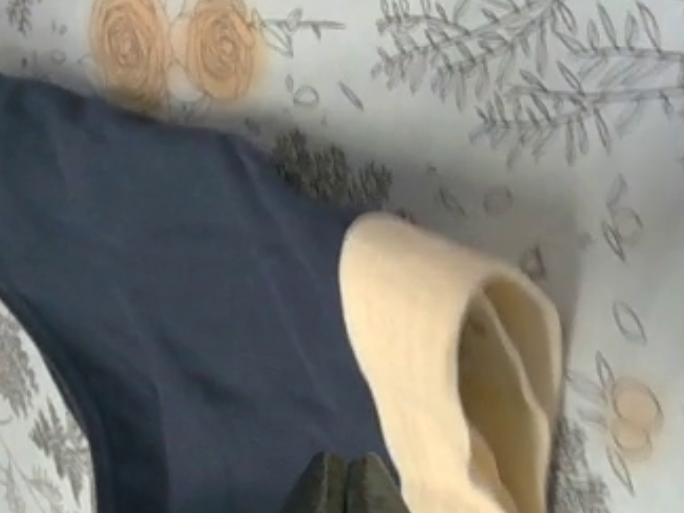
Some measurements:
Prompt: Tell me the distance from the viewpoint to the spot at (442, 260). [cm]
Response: 18.7

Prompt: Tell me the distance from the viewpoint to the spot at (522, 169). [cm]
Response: 19.4

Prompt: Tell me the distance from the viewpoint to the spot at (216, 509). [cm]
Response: 27.2

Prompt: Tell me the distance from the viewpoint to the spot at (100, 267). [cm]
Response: 29.6

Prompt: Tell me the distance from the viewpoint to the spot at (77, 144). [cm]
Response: 27.9

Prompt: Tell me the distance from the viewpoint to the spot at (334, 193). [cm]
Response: 23.3

